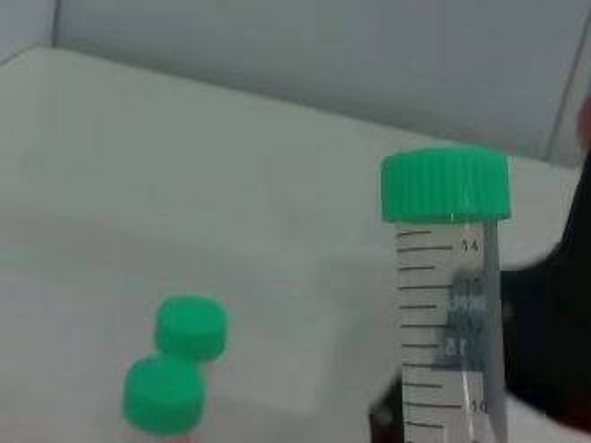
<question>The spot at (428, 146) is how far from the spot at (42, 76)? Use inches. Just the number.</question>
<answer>11.1</answer>
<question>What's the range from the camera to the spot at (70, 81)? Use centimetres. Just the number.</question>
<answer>76.8</answer>
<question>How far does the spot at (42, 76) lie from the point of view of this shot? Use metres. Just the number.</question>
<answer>0.768</answer>
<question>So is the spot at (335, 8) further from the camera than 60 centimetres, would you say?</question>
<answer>Yes</answer>
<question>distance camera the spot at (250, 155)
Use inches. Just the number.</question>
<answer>28.2</answer>
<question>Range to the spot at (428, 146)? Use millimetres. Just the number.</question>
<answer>800</answer>
